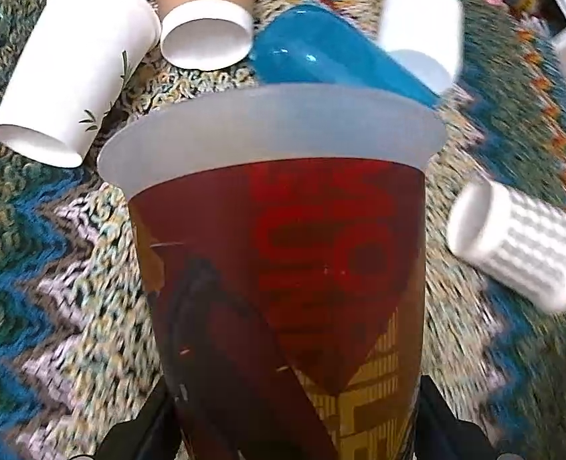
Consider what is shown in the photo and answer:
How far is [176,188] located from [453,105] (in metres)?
0.292

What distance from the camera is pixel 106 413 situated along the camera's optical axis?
0.166m

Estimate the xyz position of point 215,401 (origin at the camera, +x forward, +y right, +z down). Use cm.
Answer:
(7.1, -1.3, 3.1)

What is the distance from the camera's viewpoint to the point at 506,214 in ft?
0.676

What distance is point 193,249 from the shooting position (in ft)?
0.229

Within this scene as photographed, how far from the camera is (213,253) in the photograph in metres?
0.069

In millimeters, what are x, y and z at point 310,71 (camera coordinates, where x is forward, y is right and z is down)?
(207, 14, -84)

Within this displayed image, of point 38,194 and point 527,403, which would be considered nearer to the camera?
point 38,194

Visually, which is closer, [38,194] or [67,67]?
[67,67]

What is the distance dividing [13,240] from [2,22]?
0.550 ft

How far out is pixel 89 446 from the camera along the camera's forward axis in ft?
0.518

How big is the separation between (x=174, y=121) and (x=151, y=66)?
7.68 inches

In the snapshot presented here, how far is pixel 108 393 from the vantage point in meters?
0.170

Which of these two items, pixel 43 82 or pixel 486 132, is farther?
pixel 486 132

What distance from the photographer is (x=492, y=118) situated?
1.028 feet

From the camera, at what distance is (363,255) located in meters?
0.071

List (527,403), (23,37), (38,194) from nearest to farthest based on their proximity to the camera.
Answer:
(38,194), (23,37), (527,403)

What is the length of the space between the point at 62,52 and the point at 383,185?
16.8 centimetres

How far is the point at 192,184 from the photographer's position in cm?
6.8

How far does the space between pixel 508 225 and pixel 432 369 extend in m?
0.095

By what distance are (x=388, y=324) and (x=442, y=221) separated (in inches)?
7.98

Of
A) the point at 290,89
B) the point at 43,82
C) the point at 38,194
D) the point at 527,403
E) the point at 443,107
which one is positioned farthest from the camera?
the point at 443,107

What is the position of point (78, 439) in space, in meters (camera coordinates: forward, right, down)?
(0.158, -0.098, 0.095)
